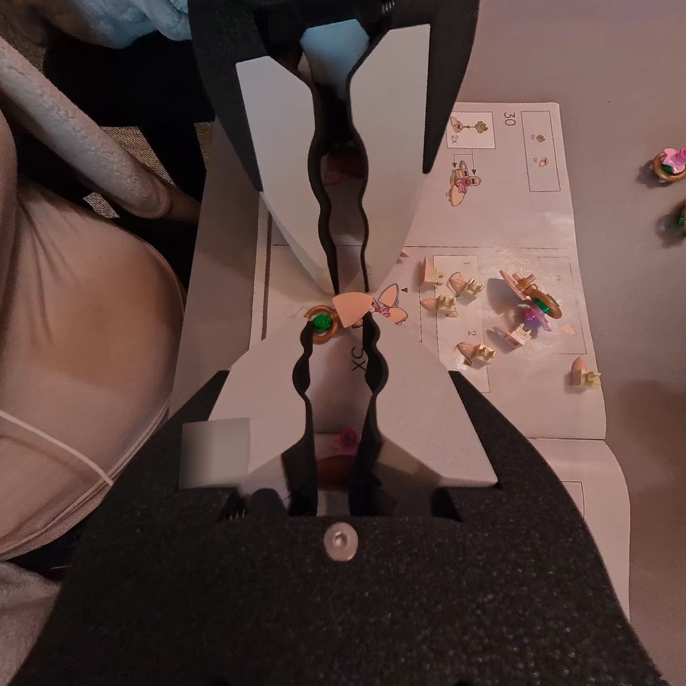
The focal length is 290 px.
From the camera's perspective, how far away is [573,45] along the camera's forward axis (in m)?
0.188

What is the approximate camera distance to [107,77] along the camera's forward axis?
0.218 m

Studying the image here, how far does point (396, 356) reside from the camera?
0.099m

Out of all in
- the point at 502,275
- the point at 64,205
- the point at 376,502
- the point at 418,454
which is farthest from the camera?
the point at 64,205

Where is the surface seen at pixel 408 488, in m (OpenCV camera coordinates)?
(0.015, 0.034, 0.068)

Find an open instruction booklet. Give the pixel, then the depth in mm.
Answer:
(520, 230), 163 mm

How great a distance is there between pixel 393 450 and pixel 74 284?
22.4 cm

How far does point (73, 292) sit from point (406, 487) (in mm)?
225

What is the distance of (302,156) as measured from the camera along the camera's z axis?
11.1 centimetres

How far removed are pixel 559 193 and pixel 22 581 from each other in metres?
0.411

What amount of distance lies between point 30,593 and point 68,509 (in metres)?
0.051

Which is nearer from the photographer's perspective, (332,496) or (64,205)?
(332,496)

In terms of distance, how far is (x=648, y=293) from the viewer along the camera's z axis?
157mm

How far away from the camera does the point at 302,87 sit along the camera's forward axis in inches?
3.98

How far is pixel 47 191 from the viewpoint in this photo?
20.9 cm

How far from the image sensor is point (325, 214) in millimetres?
127

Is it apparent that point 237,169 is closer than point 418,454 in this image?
No

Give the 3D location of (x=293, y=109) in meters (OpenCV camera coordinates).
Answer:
(-0.018, -0.085, 0.104)
